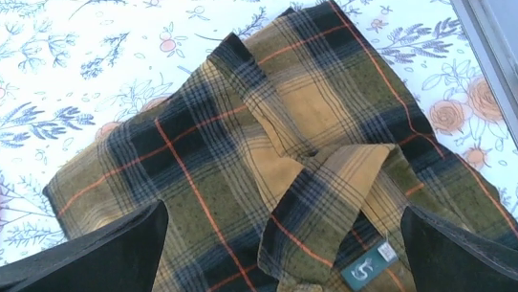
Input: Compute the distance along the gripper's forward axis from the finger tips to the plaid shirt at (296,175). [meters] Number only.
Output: 0.062
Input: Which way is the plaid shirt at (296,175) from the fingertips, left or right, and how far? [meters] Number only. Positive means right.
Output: 0.007
